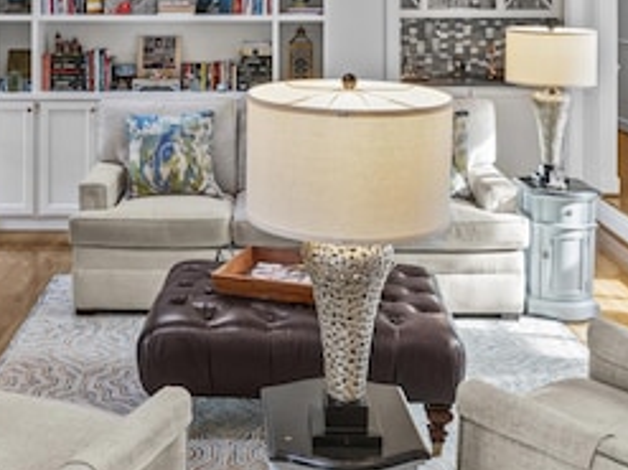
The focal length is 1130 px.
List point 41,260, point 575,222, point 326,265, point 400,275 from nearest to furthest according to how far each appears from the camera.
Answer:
1. point 326,265
2. point 400,275
3. point 575,222
4. point 41,260

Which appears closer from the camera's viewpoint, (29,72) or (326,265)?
(326,265)

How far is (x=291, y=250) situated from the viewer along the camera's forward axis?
451 centimetres

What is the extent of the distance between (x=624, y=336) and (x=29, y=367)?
248 centimetres

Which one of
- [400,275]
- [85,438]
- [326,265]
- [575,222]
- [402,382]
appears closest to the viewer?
[326,265]

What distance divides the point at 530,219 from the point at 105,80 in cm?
322

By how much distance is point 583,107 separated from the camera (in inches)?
297

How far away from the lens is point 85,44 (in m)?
7.49

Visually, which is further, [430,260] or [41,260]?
[41,260]

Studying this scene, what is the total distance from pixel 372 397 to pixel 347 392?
20 cm

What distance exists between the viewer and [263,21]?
730cm

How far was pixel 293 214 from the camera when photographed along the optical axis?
2098 mm

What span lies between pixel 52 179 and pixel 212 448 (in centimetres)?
381

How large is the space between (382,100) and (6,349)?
3.03m

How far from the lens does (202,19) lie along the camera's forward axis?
23.5 feet

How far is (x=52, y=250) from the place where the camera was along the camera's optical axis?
667 cm

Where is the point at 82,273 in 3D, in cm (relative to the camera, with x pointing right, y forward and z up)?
(-108, 522, -18)

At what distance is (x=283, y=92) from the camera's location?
89.0 inches

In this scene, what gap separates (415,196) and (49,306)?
3663 mm

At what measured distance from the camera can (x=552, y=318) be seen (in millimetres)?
5306

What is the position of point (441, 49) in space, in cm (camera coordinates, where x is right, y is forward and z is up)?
(87, 773, 128)

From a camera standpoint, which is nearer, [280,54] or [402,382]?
[402,382]

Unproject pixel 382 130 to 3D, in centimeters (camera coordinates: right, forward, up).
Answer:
(12, 205, 19)
